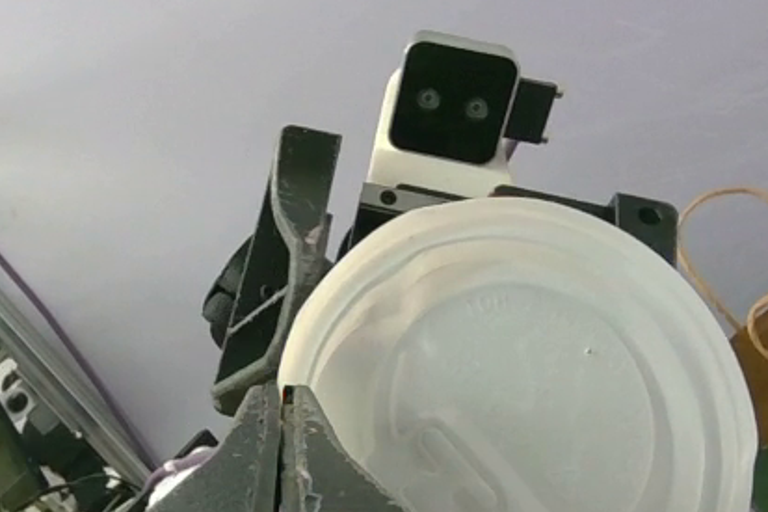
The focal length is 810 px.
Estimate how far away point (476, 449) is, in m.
0.151
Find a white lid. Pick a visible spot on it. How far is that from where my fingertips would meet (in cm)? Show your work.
Where the fingertips would meet: at (281, 400), depth: about 15.0 cm
White lid: at (510, 352), depth: about 15.3 cm
Forward = object depth - fingertip depth = 15.3 - 15.0 = 0.3 cm
Right of the fingertips: about 4.4 cm
Down from the fingertips: about -0.9 cm
Total distance = sqrt(forward^2 + right^2 + down^2) = sqrt(0.3^2 + 4.4^2 + (-0.9)^2) = 4.5 cm
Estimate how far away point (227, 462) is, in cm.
10.2
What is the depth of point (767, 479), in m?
0.476
